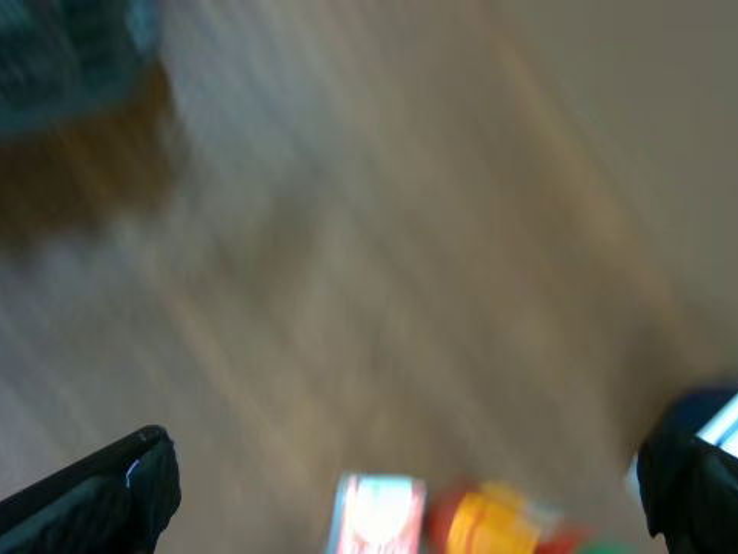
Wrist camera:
Side offset from my fingertips to the basket @ column 33, row 60? In metres, please. Number only. Positive means right.
Answer: -0.194
Would the basket @ column 33, row 60 remain out ahead of the end effector after it moves 0.09 m forward? Return a boolean.
Answer: true
